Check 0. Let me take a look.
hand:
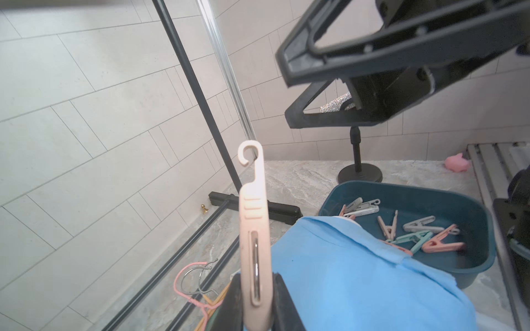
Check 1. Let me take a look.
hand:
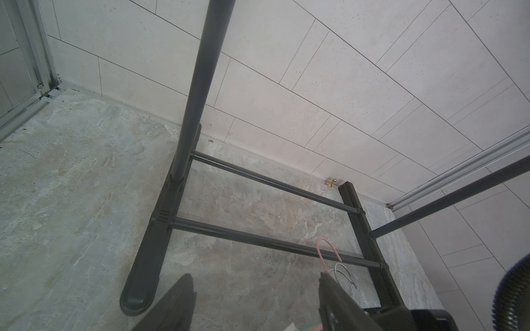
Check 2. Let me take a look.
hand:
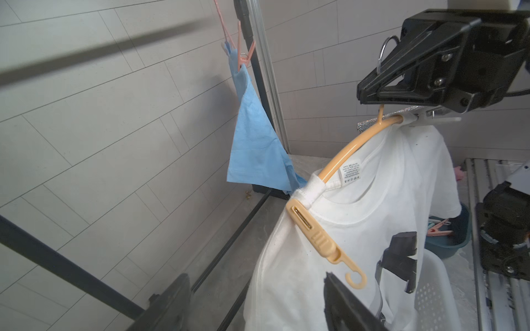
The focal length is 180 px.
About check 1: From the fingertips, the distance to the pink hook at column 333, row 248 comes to 16 in.
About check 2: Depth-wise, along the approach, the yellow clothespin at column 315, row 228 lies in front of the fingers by 2 in.
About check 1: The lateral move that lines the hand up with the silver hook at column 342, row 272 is 8 in right.
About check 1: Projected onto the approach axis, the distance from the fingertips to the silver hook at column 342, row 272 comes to 9 in.
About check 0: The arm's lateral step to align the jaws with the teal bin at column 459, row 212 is 14 in right.
